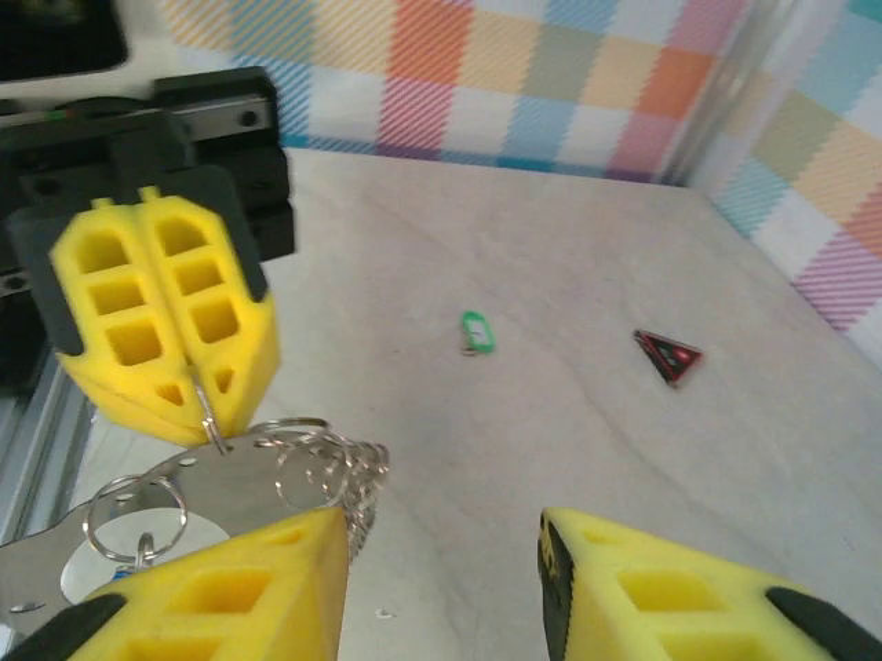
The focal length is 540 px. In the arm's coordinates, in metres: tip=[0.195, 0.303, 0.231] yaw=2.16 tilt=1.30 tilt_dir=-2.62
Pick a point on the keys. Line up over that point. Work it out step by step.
Keys: at (328, 466)
Spot straight below the gripper: below the image
Gap right in the image: about -0.022 m
Gap up in the image: about 0.040 m
Image right, in the arm's axes = (cos(yaw), sin(yaw)) = (cos(2.16), sin(2.16)) = (-0.556, 0.831)
Image up, in the arm's axes = (-sin(yaw), cos(yaw)) = (-0.831, -0.556)
Move = gap right * image right + gap up * image up = -0.022 * (-0.556, 0.831) + 0.040 * (-0.831, -0.556) = (-0.021, -0.041) m
Goal = tip + move = (0.195, 0.303) + (-0.021, -0.041) = (0.174, 0.262) m
Length of the move = sqrt((-0.021)^2 + (-0.041)^2) = 0.046 m
Lined up before moving (within 0.02 m)? 0.046 >= 0.02, so no
